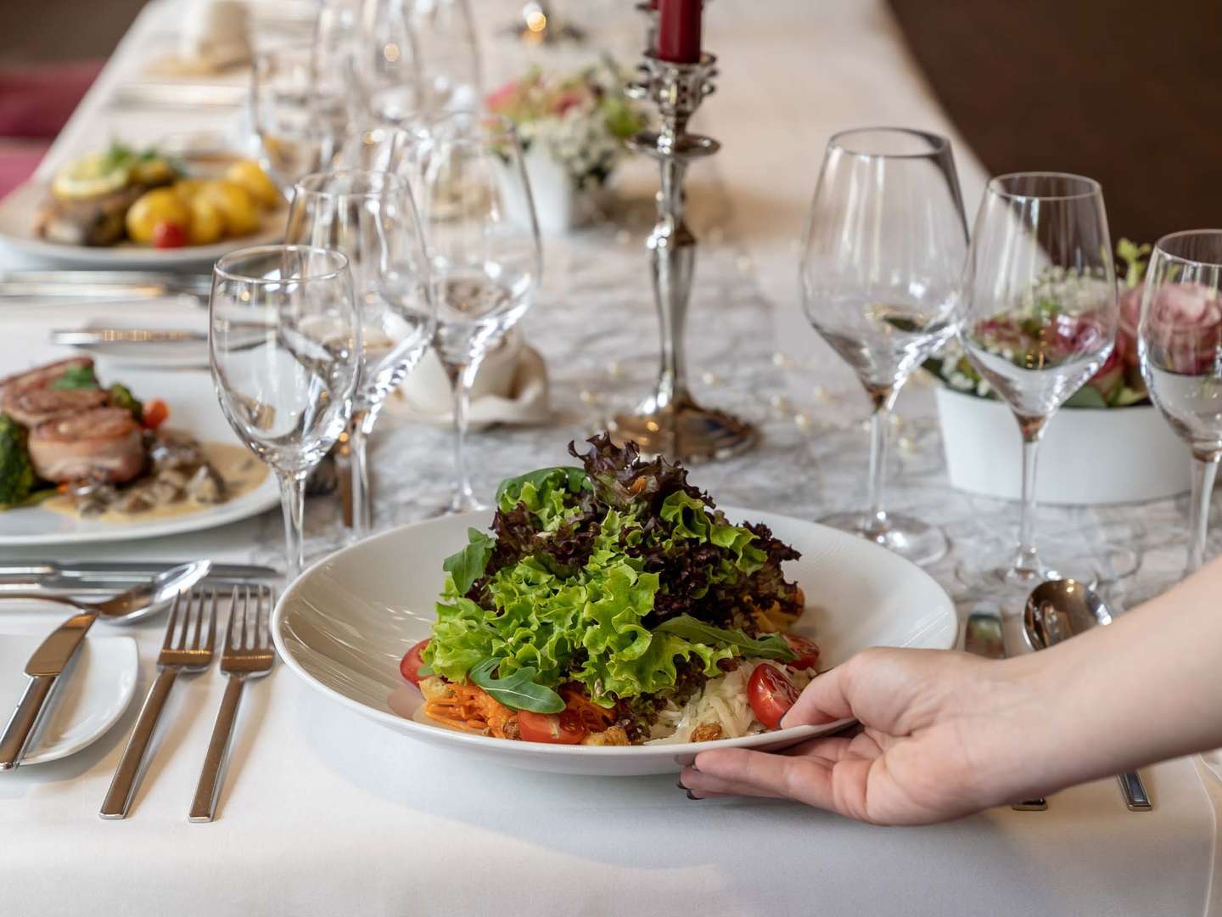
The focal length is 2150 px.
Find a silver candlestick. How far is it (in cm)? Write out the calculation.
Pixel: (676, 269)
Edge pixels: (672, 64), (683, 460)
Span in the image = sqrt((683 - 672)**2 + (460 - 64)**2) = 396 px
Physical span ~ 23.3 cm
Depth = focal length * physical span / span in the image = 2150 * 23.3 / 396 = 126.5 cm
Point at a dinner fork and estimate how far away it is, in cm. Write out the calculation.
Pixel: (169, 667)
Edge pixels: (108, 817), (210, 589)
Span in the image = sqrt((210 - 108)**2 + (817 - 589)**2) = 250 px
Physical span ~ 11.3 cm
Depth = focal length * physical span / span in the image = 2150 * 11.3 / 250 = 97.2 cm
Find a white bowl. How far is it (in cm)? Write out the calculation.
Pixel: (403, 591)
Edge pixels: (277, 644), (955, 620)
Span in the image = sqrt((955 - 277)**2 + (644 - 620)**2) = 678 px
Physical span ~ 30.9 cm
Depth = focal length * physical span / span in the image = 2150 * 30.9 / 678 = 98.0 cm
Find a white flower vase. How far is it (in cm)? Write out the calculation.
Pixel: (1064, 453)
Edge pixels: (942, 441), (1189, 466)
Span in the image = sqrt((1189 - 942)**2 + (466 - 441)**2) = 248 px
Physical span ~ 13.6 cm
Depth = focal length * physical span / span in the image = 2150 * 13.6 / 248 = 117.9 cm
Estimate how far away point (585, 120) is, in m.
1.62
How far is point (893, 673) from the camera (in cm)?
84.8
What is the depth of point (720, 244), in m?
1.67
